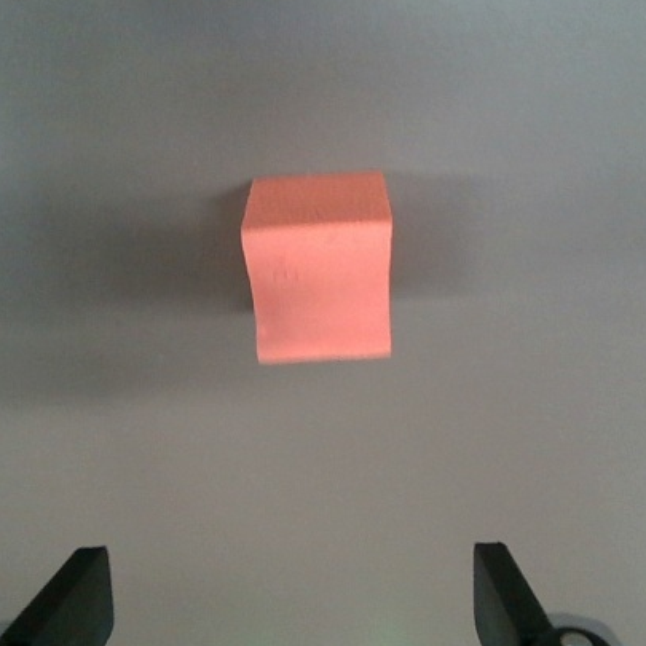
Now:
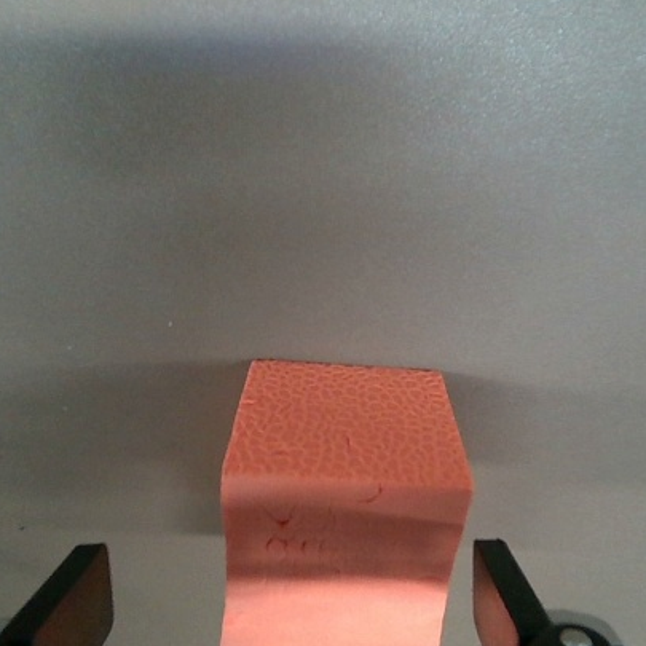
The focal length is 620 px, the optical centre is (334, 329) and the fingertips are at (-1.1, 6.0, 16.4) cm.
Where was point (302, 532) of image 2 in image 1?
[294, 265]
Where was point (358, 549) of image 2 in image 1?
[329, 272]
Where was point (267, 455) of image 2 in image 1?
[267, 219]
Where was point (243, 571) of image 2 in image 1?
[262, 296]
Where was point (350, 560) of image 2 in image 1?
[325, 280]
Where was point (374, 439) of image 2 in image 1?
[334, 206]
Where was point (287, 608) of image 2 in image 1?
[293, 319]
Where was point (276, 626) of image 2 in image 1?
[288, 331]
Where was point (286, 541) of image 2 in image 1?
[285, 272]
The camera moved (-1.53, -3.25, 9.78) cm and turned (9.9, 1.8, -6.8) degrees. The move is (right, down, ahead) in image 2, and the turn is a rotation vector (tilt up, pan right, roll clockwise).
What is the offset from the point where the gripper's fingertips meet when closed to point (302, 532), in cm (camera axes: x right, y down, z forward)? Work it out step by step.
In image 1: (294, 265)
Lens distortion: small
Corrected for the turn = (294, 265) rotated by (-9.9, -1.8, 6.8) degrees = (276, 367)
Parallax in y = 367 - 532 = -165 px
Pixels from centre = 367 - 329 = 38 px
Depth = (focal length * move down - pixels from centre * move ahead) / parallax = (620 * (-3.25) - 38 * 9.78) / (-165) = (-2015 - 371.64) / (-165) = -2386.64 / (-165) = 14.5 cm
Right of the camera = (x - centre x) * depth / focal length = (302 - 334) * 14.5 / 620 = -0.7 cm
Down from the camera = (y - centre y) * depth / focal length = (532 - 329) * 14.5 / 620 = 4.7 cm
From the fingertips = (right, down, depth) - fingertips = (-0.7, 4.7, 14.5) - (-1.1, 6.0, 16.4) = (0.4, -1.3, -1.9) cm
If I closed now, would that point be between the fingertips? maybe
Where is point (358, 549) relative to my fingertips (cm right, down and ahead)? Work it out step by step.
In image 1: (329, 272)
Lens distortion: small
Corrected for the turn = (329, 272) rotated by (-9.9, -1.8, 6.8) degrees = (310, 378)
Parallax in y = 378 - 549 = -171 px
Pixels from centre = 378 - 329 = 49 px
Depth = (focal length * move down - pixels from centre * move ahead) / parallax = (620 * (-3.25) - 49 * 9.78) / (-171) = (-2015 - 479.22) / (-171) = -2494.22 / (-171) = 14.6 cm
Right of the camera = (x - centre x) * depth / focal length = (358 - 334) * 14.6 / 620 = 0.6 cm
Down from the camera = (y - centre y) * depth / focal length = (549 - 329) * 14.6 / 620 = 5.2 cm
From the fingertips = (right, down, depth) - fingertips = (0.6, 5.2, 14.6) - (-1.1, 6.0, 16.4) = (1.7, -0.8, -1.8) cm
If I closed now, would that point be between the fingertips? yes
